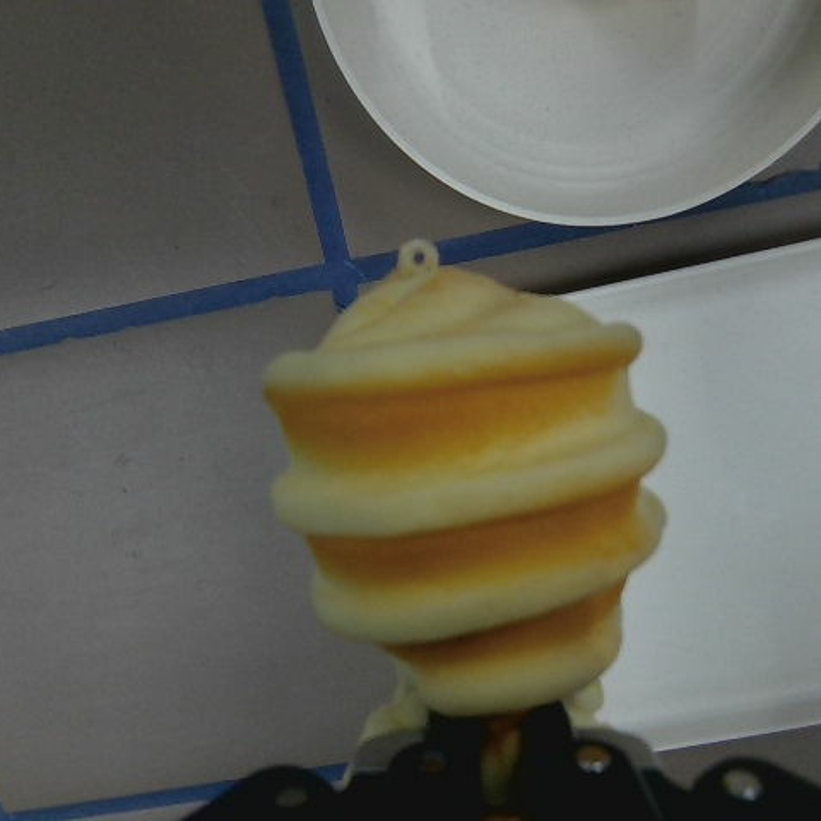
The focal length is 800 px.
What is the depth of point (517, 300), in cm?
11.4
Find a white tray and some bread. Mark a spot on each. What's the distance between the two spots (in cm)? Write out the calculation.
White tray: at (804, 594), depth ≈ 35.6 cm
Bread: at (472, 445), depth ≈ 10.5 cm
Offset across the image ≈ 18.0 cm
Depth offset = 35.6 - 10.5 = 25.1 cm
Total distance = sqrt(offset across the image^2 + depth offset^2) = sqrt(18.0^2 + 25.1^2) = 30.9 cm
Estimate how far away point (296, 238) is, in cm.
31.3
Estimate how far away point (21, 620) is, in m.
0.371
